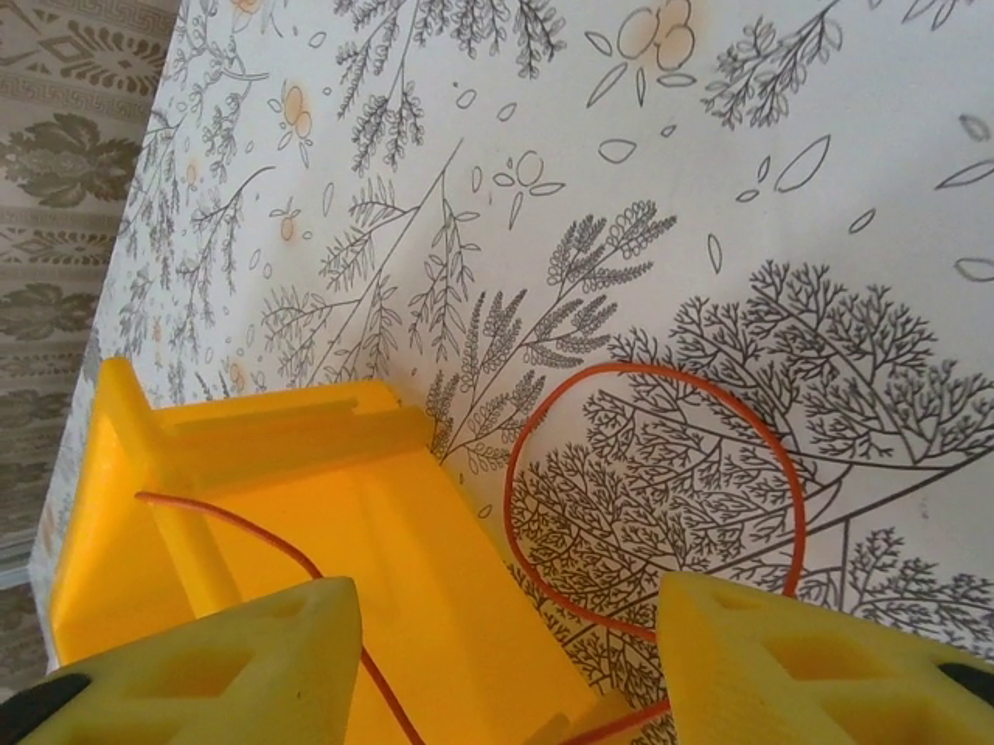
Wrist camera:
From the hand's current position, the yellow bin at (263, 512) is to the left.
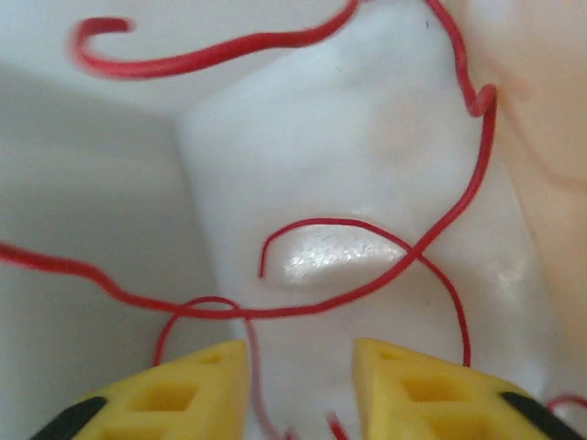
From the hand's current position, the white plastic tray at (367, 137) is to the right.
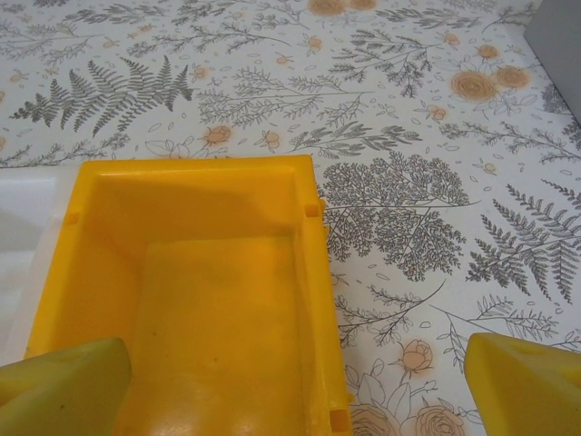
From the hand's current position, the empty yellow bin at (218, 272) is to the left.
